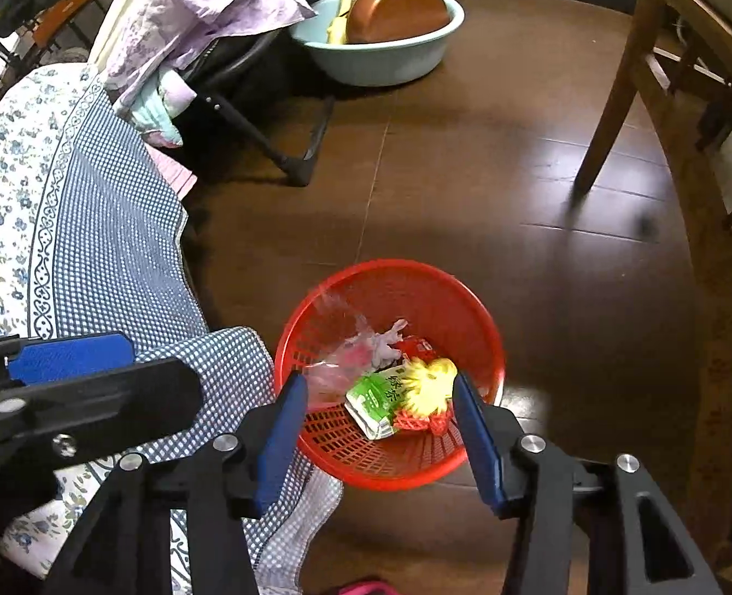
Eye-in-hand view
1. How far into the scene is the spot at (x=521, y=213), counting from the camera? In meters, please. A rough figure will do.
The distance from the camera to the spot at (x=521, y=213) is 0.49 meters.
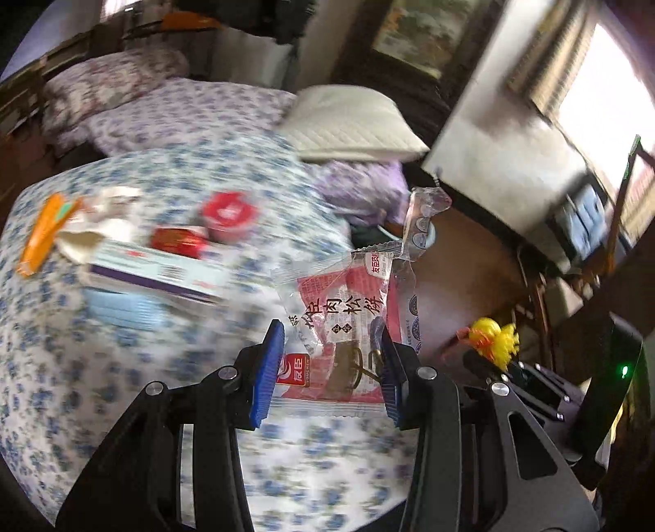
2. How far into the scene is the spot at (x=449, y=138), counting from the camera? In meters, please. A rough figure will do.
The distance from the camera to the spot at (x=449, y=138) is 1.22 meters.
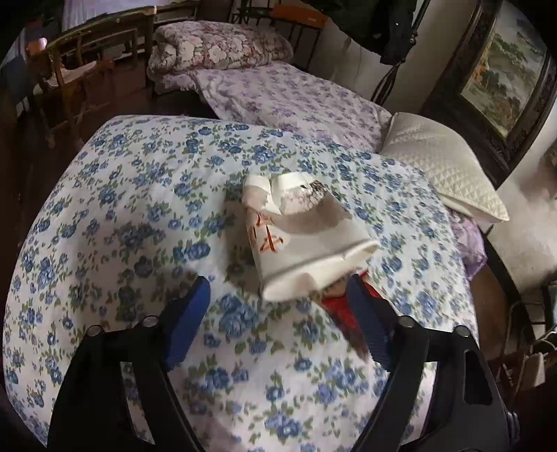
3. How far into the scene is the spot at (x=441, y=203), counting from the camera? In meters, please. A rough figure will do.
The distance from the camera to the spot at (x=441, y=203) is 0.25 meters.
